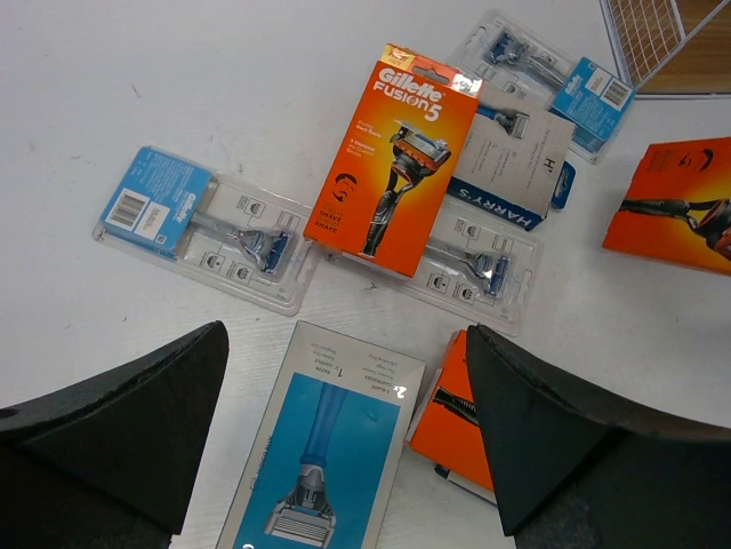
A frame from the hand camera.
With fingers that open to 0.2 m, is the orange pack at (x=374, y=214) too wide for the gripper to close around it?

No

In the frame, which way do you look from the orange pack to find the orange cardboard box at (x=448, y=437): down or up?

Down

